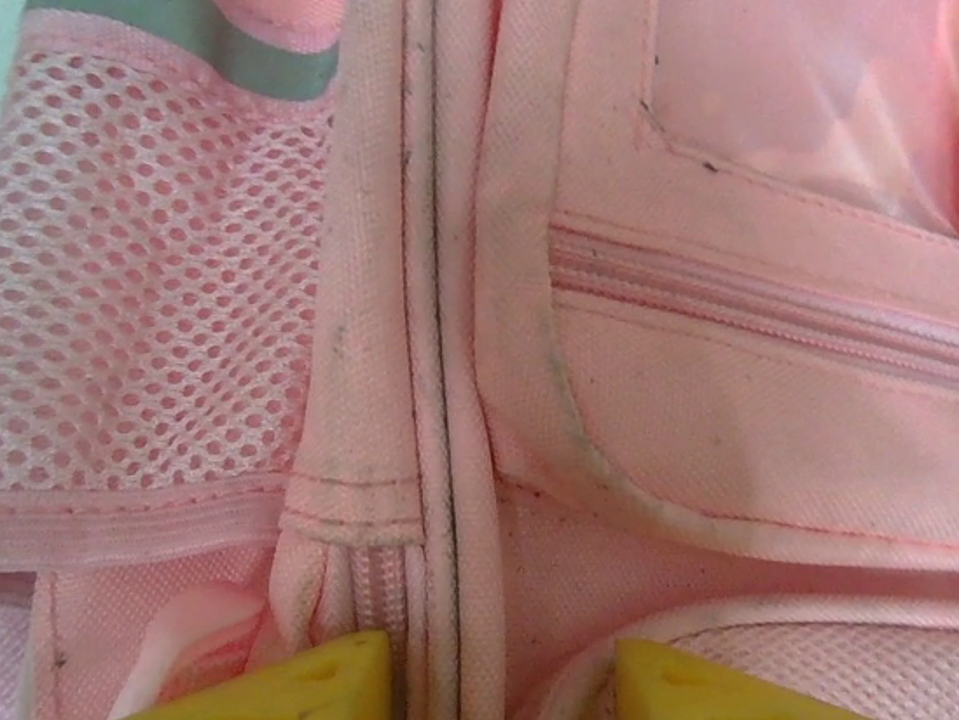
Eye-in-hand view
Sideways adjustment for the grey strip at <261, 69>?
Answer: It comes to 3.7 cm left.
From the wrist camera's point of view, how high or low is the grey strip at <261, 69> relative to the gripper's aim?
Answer: That's 7.4 cm up, gripper frame.
